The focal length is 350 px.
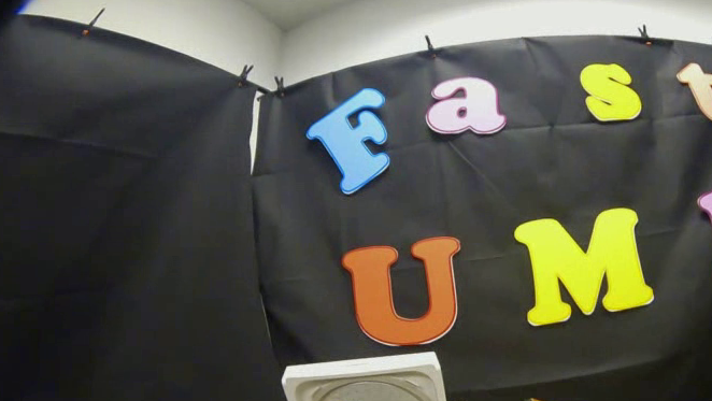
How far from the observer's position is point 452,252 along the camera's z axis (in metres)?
0.785

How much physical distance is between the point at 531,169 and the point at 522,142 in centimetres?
8.9

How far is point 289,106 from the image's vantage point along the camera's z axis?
1.137 metres

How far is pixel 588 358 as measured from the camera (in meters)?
0.574

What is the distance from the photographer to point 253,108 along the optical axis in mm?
1102

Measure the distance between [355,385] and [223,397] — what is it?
0.502m

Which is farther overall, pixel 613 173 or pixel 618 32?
pixel 618 32

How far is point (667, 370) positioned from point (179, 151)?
1392mm

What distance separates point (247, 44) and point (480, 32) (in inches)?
46.45

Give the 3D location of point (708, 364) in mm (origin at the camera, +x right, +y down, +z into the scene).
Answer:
(840, 430, 403)

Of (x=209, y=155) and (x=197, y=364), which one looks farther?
(x=209, y=155)

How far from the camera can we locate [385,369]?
384 millimetres

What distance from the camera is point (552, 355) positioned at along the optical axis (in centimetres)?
61.3

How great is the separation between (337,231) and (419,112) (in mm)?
442

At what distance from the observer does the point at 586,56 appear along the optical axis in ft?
2.626

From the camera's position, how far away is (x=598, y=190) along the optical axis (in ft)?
2.258

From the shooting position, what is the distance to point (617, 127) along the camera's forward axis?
70.3cm

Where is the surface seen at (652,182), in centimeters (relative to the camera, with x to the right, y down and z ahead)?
(73.1, -9.2, 63.5)

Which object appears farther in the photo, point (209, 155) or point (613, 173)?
point (209, 155)

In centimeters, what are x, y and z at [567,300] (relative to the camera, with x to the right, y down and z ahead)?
(47.7, 25.2, 64.3)

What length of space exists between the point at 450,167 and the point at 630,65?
71.5cm
